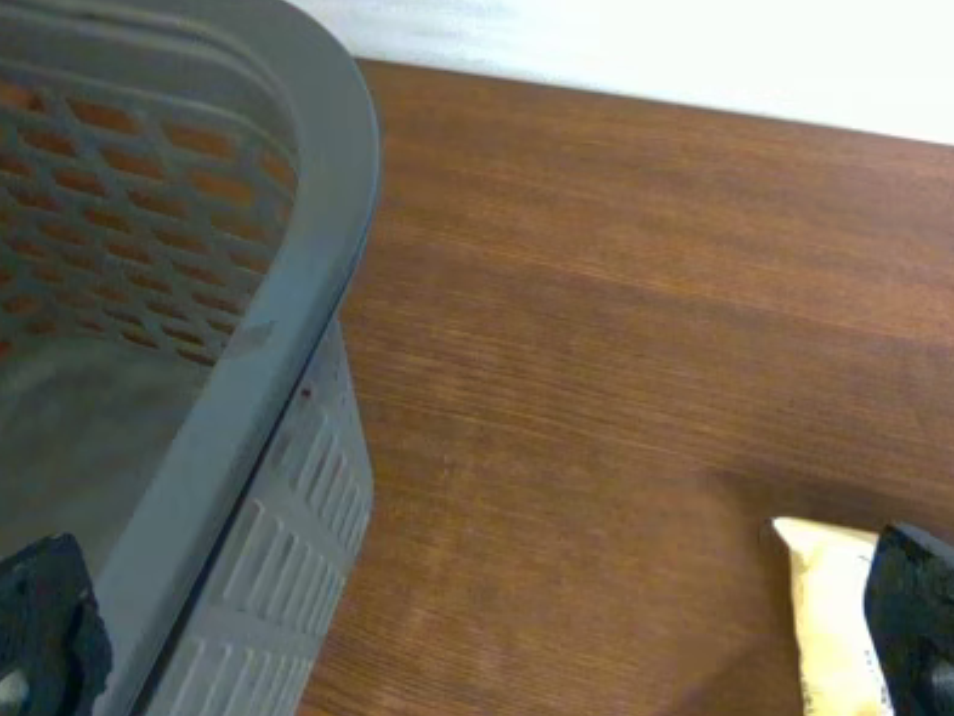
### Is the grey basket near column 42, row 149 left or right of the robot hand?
The grey basket? left.

